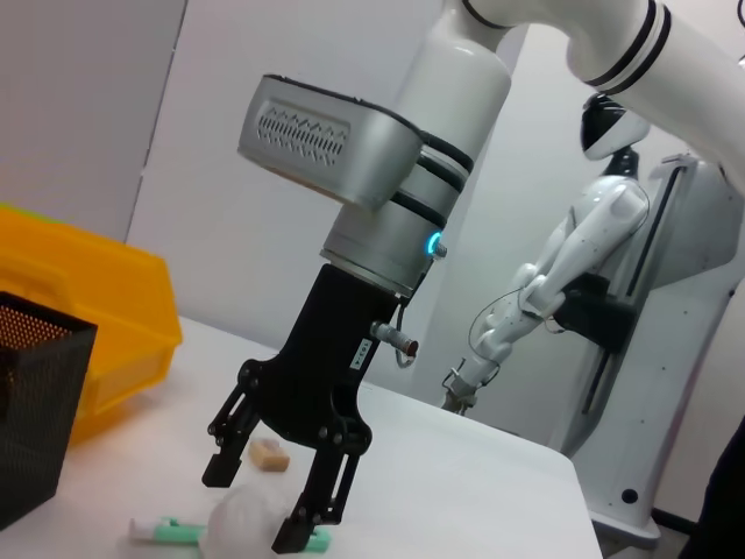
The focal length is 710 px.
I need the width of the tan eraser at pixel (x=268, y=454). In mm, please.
30 mm.
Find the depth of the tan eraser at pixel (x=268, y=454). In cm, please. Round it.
54 cm.
